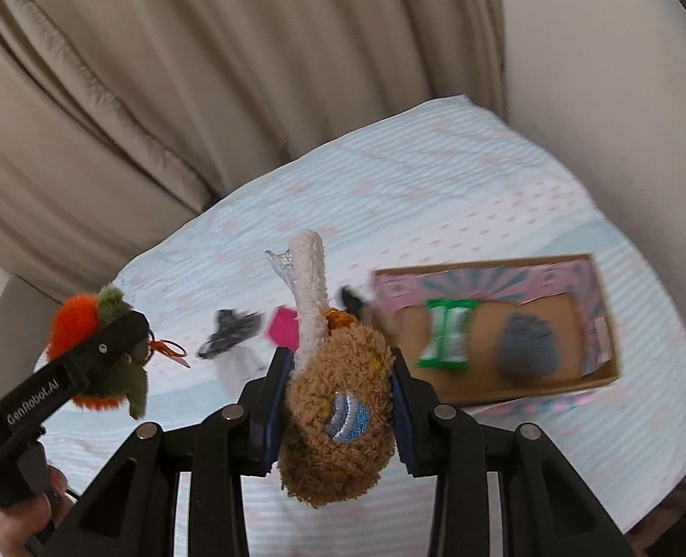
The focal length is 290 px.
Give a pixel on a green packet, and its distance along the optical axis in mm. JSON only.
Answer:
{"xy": [448, 338], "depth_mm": 353}

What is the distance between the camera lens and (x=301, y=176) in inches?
25.72

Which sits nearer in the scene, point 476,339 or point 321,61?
point 476,339

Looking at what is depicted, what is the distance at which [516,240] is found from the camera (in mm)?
424

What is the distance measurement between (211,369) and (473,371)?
0.457 meters

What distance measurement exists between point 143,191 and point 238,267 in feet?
1.485

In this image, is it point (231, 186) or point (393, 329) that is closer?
point (393, 329)

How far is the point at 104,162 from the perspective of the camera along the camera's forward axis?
0.592 m

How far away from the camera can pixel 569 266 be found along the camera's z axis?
0.962 feet

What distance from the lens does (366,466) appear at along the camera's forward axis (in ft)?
0.269

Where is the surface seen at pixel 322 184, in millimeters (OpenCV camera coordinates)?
(-44, -210, 630)

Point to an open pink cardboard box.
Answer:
(593,291)

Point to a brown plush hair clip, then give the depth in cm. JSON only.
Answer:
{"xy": [336, 410], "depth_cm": 8.4}

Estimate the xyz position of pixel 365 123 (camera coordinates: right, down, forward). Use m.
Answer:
(0.067, -0.453, 0.775)

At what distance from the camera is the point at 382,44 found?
0.590 m

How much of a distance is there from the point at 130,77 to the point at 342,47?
0.567m

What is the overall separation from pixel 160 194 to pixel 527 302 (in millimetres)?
938

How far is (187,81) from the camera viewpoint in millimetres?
517

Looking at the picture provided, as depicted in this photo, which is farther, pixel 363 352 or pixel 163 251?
pixel 163 251

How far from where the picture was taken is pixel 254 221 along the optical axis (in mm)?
654
